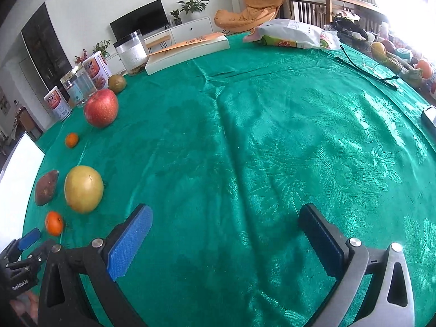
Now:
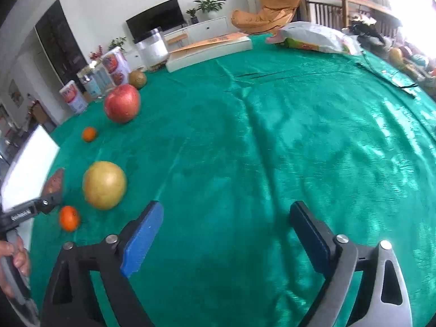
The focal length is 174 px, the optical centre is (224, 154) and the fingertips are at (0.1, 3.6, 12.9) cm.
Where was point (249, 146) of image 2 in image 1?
[220, 144]
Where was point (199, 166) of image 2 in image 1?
[172, 167]
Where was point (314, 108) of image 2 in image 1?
[287, 104]
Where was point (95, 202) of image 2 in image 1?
[75, 207]
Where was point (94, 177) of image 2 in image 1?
[74, 182]
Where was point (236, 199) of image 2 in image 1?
[206, 198]
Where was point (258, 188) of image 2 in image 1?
[227, 186]
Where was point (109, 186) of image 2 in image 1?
[88, 190]
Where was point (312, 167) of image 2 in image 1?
[283, 163]
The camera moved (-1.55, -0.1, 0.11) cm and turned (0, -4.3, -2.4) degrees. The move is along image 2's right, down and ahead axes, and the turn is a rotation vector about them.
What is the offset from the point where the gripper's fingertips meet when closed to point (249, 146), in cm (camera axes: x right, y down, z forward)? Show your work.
In image 1: (220, 144)
Lens distortion: small
Corrected for the turn = (220, 144) rotated by (0, 4.3, 2.4) degrees = (233, 144)
Shift in x = 233 - 249 = -16 px
Pixels from centre = 233 - 224 = 9 px
Depth = (focal length * move right - pixels from centre * move ahead) / shift = (174 * (-1.55) - 9 * 0.11) / (-16) = (-269.7 - 0.99) / (-16) = -270.69 / (-16) = 16.9 cm
Right of the camera = (x - centre x) * depth / focal length = (249 - 224) * 16.9 / 174 = 2.4 cm
Down from the camera = (y - centre y) * depth / focal length = (146 - 154) * 16.9 / 174 = -0.8 cm
From the fingertips = (right, down, depth) - fingertips = (2.4, -0.8, 16.9) - (0.1, 3.6, 12.9) = (2.3, -4.4, 4.0) cm
Between the fingers? no
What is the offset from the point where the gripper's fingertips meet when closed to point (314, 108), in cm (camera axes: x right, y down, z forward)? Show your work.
In image 1: (287, 104)
Lens distortion: too large to triangulate
Depth by eye: about 17.8 cm
Right of the camera: about 10.4 cm
Down from the camera: about -5.4 cm
From the fingertips = (right, down, depth) - fingertips = (10.4, -5.4, 17.8) - (0.1, 3.6, 12.9) = (10.3, -9.0, 4.9) cm
Between the fingers? no
